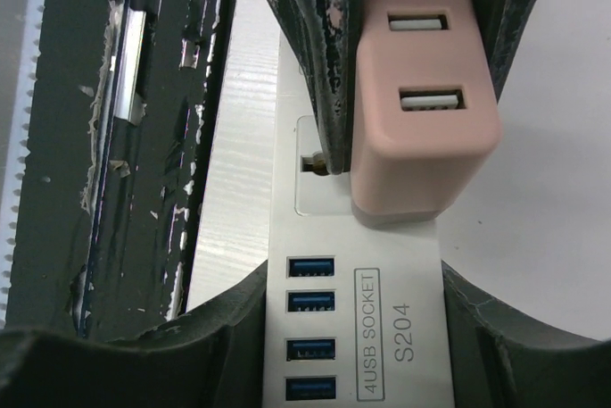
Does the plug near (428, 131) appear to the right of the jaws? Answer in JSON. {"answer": true}
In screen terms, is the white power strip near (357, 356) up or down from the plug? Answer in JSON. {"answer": "down"}
